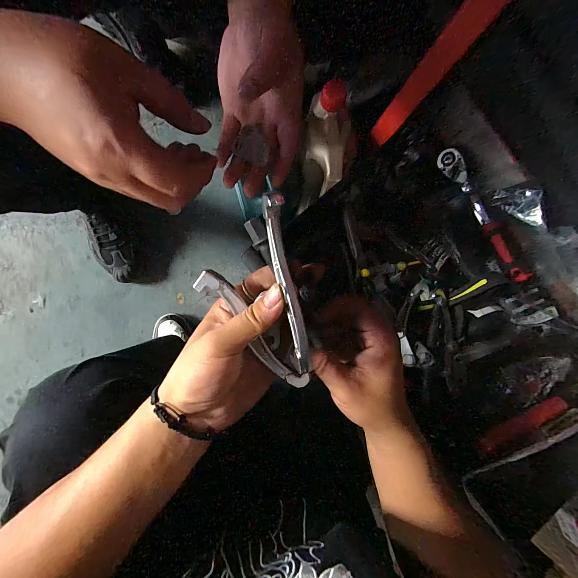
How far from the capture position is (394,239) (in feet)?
1.664

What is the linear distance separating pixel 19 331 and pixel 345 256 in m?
0.799

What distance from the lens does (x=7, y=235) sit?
0.681 metres

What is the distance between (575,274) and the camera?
442mm

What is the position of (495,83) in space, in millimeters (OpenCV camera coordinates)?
(308, -307, 418)

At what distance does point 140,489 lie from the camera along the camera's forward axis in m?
0.201

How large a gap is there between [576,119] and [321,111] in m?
0.364

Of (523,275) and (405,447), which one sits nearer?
(405,447)

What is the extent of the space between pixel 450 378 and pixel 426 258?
0.205 m

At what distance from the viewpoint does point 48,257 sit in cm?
68.8

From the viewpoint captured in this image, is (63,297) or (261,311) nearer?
(261,311)

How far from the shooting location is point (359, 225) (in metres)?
0.501

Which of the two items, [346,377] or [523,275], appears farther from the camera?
[523,275]

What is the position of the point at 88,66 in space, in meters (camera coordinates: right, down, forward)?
(-0.114, -0.126, 0.159)

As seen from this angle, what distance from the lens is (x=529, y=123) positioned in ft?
1.325

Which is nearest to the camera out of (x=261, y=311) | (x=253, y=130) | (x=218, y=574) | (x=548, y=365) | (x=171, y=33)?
(x=261, y=311)

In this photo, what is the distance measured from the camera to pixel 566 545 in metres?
0.605

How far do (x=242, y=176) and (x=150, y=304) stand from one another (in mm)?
553

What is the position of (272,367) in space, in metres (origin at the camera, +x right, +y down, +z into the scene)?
(-0.014, 0.068, 0.242)

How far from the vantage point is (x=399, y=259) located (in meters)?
0.502

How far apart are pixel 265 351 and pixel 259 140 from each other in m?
0.220

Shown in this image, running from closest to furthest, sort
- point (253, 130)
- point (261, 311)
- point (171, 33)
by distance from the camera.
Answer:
point (261, 311)
point (253, 130)
point (171, 33)

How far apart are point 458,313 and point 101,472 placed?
1.693ft
